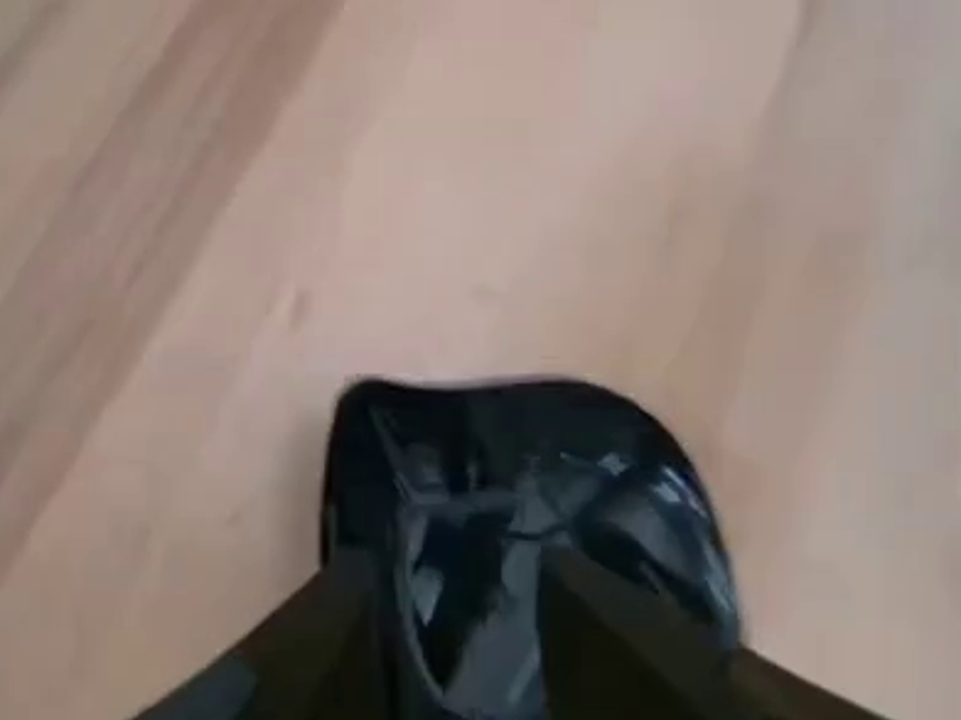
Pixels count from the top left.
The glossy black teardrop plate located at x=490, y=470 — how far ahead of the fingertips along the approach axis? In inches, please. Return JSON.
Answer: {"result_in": 1.4}
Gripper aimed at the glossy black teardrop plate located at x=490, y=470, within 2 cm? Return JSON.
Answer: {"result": true}
